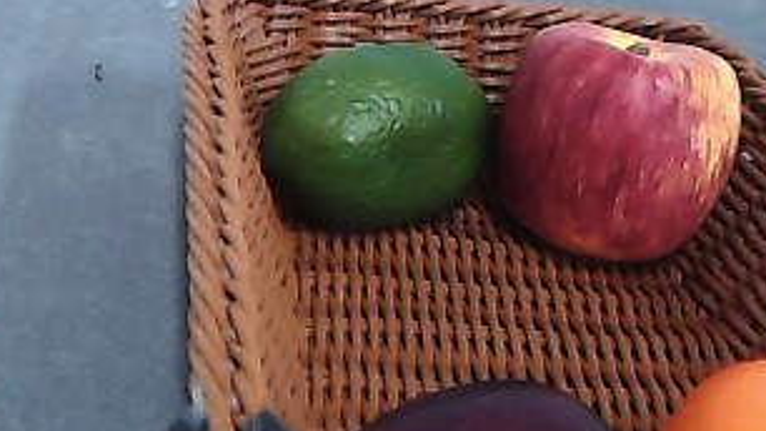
- For a person standing where the camera is and facing the same way, which hand, left or right, is farther from the red-yellow apple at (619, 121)? Return JSON.
- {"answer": "left"}
- To swap the places of the red-yellow apple and the green lime-like fruit at (374, 134), which way in the image must the green lime-like fruit at (374, 134) move, left or right? Return JSON.
- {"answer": "right"}
